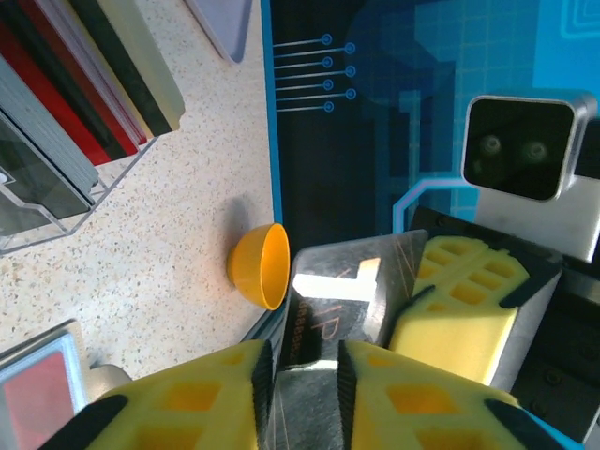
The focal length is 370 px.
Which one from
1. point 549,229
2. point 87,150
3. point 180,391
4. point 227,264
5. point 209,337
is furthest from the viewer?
point 227,264

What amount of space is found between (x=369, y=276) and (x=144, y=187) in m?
0.276

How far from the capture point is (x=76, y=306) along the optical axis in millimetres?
252

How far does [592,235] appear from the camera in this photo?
0.477 ft

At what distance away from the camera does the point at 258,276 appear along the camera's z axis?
42.5 centimetres

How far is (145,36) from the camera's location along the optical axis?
0.200m

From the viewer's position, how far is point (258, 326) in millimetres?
572

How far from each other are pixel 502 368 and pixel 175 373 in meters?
0.110

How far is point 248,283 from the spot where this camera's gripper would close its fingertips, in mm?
353

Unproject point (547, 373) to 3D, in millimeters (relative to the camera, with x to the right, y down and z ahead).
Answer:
(102, 61, 149)

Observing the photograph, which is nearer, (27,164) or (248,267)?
(27,164)

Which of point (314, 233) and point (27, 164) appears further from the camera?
point (314, 233)

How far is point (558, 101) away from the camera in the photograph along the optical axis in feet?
0.442

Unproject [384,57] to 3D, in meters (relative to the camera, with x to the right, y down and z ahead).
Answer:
(0.141, -0.277, 0.602)

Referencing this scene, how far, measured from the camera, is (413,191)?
0.633 m

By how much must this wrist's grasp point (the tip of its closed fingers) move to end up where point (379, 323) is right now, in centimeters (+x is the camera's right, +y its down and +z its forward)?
(2.1, -0.6, 1.1)

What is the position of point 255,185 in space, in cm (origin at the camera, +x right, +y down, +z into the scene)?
(-6.8, -6.0, 55.9)

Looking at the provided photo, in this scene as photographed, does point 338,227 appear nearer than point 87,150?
No

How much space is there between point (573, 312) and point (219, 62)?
433 mm

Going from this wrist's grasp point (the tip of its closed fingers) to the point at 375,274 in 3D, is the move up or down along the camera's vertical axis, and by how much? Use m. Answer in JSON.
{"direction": "up", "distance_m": 0.021}

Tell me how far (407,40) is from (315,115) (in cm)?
19.1

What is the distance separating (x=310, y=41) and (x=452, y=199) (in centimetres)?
36.4

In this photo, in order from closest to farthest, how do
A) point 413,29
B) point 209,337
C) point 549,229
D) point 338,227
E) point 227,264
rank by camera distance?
point 549,229 → point 209,337 → point 227,264 → point 413,29 → point 338,227

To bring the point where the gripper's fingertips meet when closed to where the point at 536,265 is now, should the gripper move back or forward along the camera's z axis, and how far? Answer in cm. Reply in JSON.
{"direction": "forward", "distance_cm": 4.4}

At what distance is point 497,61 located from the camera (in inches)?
21.93

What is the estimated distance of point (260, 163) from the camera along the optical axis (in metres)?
0.575

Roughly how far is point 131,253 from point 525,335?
28.2 cm
